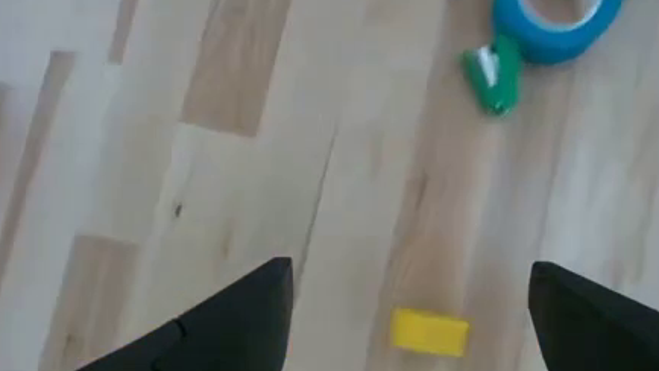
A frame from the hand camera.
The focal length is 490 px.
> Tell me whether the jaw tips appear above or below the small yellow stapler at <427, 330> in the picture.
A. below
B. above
B. above
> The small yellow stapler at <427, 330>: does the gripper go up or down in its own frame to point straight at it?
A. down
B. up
A. down
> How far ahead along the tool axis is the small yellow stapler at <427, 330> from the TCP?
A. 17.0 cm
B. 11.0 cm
B. 11.0 cm
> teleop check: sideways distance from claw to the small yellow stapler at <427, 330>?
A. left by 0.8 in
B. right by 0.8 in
B. right by 0.8 in
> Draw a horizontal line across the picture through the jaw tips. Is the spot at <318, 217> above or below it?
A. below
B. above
B. above
